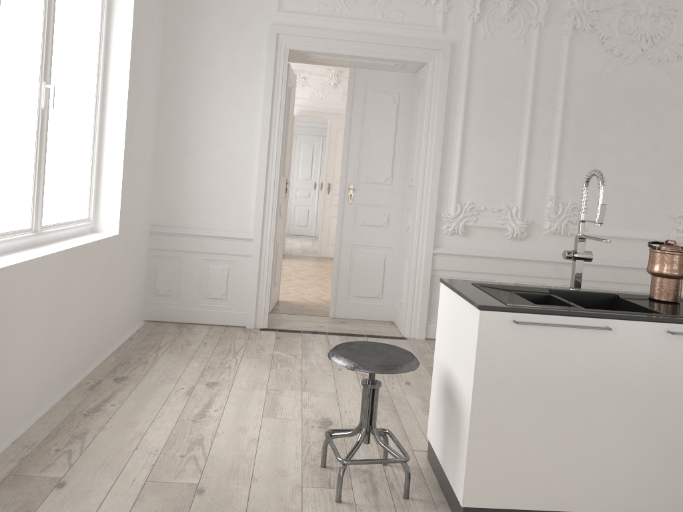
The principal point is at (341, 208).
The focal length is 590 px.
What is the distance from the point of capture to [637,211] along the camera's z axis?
5.30m

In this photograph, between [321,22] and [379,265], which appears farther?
[379,265]

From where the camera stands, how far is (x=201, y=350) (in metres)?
4.33

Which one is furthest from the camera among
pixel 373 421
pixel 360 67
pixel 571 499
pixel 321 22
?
pixel 360 67

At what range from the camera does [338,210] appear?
5684mm

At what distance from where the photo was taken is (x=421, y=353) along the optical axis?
4728 millimetres

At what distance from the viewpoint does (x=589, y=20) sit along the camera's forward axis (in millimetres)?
5173

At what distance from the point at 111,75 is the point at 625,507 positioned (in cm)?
385

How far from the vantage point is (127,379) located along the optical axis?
362 centimetres

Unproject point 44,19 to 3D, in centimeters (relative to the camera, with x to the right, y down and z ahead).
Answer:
(-158, -101, 313)

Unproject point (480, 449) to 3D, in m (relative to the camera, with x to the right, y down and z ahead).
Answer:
(0.53, 0.92, 2.26)

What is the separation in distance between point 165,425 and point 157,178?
8.22 ft

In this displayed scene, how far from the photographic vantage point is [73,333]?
342 centimetres

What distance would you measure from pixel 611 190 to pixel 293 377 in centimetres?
333

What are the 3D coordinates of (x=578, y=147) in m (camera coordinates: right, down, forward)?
(2.11, -0.54, 5.24)

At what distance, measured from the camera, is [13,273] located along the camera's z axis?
2.63 meters

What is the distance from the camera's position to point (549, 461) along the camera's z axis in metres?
2.28

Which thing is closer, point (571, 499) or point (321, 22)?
point (571, 499)

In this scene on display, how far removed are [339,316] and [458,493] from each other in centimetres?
345

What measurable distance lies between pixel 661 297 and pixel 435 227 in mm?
2572

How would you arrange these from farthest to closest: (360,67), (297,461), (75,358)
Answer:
(360,67)
(75,358)
(297,461)

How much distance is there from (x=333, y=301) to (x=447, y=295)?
3.10 metres

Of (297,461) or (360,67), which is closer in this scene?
(297,461)
